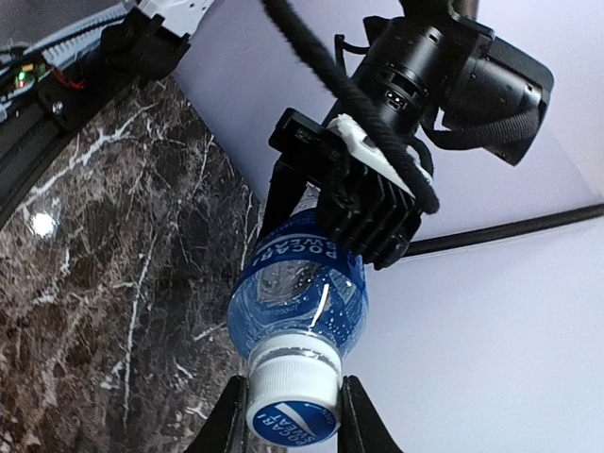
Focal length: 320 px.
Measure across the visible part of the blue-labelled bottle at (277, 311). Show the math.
Real size ≈ 5.2 cm
Opposite edges: (232, 300), (361, 332)
Apparent size = √((361 − 232)² + (332 − 300)²) = 133 px
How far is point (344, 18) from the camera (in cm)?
45.4
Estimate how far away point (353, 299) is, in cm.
11.5
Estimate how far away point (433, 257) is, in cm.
84.7
